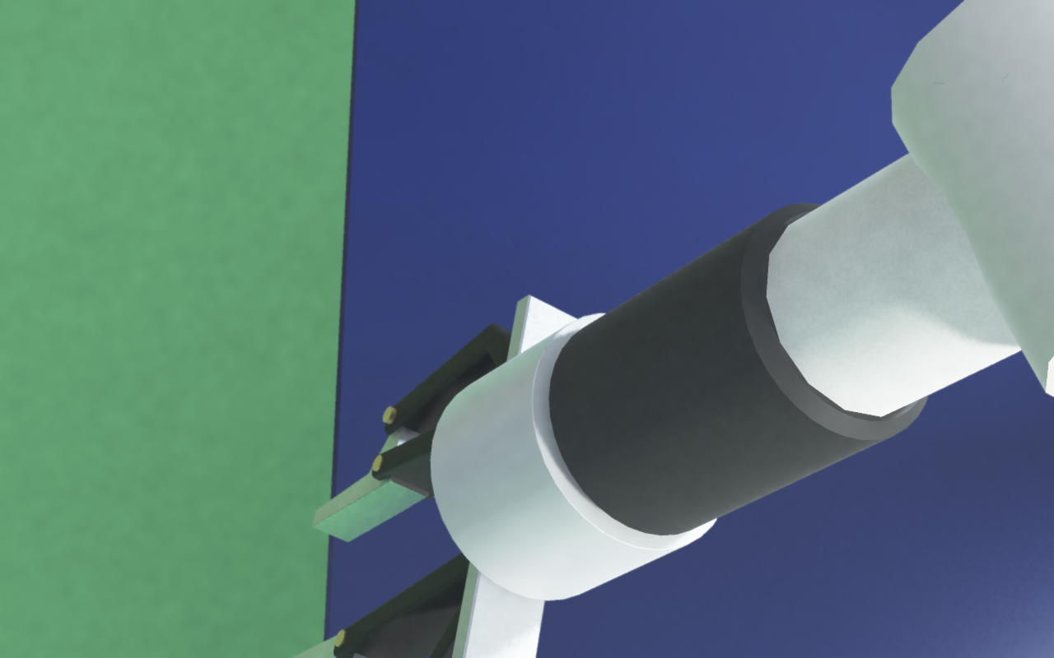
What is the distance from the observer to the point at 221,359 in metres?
1.567

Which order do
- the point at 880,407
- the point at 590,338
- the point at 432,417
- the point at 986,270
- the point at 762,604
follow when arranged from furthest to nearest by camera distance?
the point at 762,604, the point at 432,417, the point at 590,338, the point at 880,407, the point at 986,270

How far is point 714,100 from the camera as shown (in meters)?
0.924

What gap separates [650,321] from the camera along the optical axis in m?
0.481

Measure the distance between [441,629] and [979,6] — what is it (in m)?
0.232

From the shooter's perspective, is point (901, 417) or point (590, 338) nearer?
point (901, 417)

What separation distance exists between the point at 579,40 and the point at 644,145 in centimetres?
5.7

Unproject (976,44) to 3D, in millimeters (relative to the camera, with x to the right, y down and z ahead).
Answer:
(79, -50, 404)

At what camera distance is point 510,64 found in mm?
929

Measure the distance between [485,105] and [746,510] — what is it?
7.94 inches

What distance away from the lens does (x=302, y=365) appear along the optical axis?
156.7cm

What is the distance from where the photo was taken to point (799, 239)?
1.486ft

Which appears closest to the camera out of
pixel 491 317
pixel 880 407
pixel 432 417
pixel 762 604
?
pixel 880 407

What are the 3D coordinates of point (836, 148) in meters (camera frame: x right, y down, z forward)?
(0.123, -0.072, 0.915)

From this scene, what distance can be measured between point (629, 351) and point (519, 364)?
4.5 centimetres

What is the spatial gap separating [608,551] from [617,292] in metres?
0.370

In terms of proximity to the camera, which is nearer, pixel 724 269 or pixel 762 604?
pixel 724 269

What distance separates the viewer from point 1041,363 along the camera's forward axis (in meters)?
0.400

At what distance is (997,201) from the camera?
399mm

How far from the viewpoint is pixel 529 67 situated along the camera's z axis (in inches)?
36.57

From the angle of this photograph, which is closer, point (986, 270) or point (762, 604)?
point (986, 270)

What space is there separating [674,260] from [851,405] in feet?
1.420

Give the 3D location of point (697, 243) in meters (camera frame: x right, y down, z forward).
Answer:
(0.066, -0.033, 0.890)
